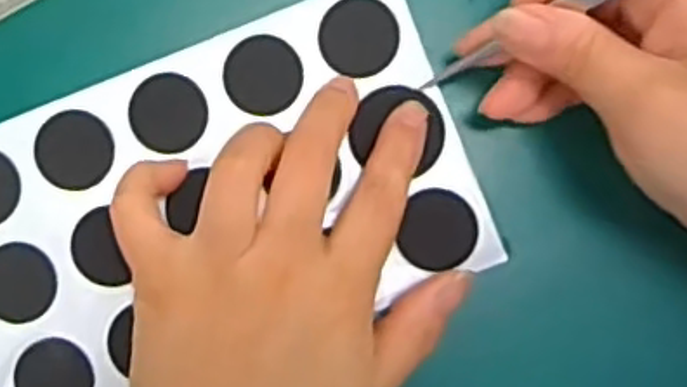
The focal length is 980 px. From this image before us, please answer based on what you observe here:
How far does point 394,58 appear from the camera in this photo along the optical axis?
0.364 m

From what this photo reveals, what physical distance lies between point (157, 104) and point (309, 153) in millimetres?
67

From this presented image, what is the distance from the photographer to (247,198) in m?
0.320

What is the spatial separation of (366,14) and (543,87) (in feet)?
0.222

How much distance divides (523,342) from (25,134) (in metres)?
0.202

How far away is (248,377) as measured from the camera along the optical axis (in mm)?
304

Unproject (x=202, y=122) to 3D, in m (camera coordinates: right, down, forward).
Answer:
(-0.052, -0.026, 0.357)

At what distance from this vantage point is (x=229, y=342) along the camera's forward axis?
1.021 ft

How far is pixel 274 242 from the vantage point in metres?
0.321

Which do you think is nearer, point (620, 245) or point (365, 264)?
point (365, 264)

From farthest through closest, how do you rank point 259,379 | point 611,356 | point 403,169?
1. point 611,356
2. point 403,169
3. point 259,379

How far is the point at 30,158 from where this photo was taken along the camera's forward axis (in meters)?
0.348

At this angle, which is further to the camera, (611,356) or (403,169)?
(611,356)

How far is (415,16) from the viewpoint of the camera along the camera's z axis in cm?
36.6

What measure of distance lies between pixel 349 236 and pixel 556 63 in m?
0.085

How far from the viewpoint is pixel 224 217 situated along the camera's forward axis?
0.321 m

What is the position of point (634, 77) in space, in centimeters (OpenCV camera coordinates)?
(8.5, -3.4, 30.8)

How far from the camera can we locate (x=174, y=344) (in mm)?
318

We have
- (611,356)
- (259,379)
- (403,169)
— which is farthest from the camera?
(611,356)

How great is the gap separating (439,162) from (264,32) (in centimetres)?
8.0

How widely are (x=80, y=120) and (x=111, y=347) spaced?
0.084m

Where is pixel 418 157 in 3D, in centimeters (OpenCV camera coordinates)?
(2.6, -1.3, 35.1)

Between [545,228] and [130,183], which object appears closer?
[130,183]
